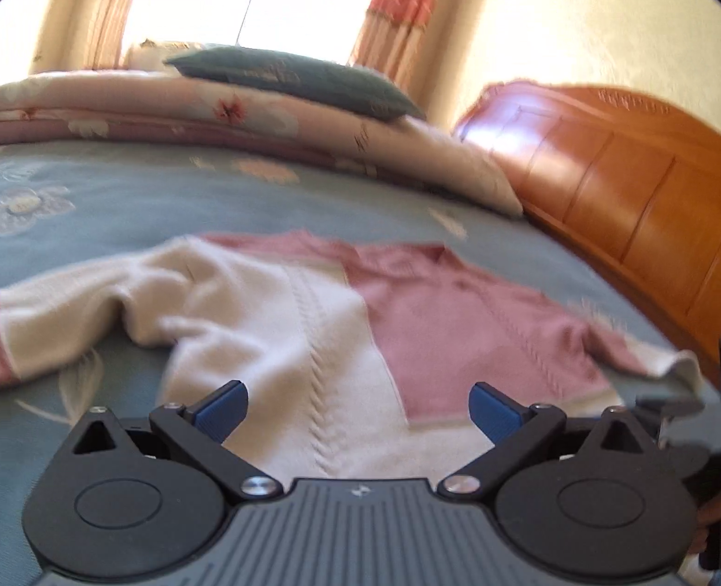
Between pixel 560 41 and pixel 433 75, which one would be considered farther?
pixel 433 75

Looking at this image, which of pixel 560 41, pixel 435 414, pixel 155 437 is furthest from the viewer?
pixel 560 41

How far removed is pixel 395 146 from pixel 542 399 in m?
0.752

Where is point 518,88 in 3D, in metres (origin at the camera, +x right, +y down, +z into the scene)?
(0.743, -0.970, 1.293)

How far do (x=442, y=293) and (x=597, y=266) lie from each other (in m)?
0.752

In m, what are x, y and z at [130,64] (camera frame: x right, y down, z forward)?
(-1.516, -1.528, 1.517)

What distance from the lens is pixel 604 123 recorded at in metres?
0.867

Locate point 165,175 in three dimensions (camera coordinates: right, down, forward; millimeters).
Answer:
(-322, -197, 483)

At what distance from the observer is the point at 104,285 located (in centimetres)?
18.2

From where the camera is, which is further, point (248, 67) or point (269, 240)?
point (248, 67)

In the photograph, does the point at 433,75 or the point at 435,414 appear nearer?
the point at 435,414

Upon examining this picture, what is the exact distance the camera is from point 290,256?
14.00 inches

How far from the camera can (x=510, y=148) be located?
1252mm

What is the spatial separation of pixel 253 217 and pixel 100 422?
0.388 m

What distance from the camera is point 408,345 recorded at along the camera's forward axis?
283 mm

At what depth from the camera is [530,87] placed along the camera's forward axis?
1.226m

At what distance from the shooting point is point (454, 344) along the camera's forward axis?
0.993 ft

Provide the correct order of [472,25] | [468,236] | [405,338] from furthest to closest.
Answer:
[472,25] > [468,236] > [405,338]

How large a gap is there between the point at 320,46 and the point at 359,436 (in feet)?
8.240

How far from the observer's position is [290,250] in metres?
0.364

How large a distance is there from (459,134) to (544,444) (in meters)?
1.781

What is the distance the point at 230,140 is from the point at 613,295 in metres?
1.024

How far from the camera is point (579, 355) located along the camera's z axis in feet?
1.114
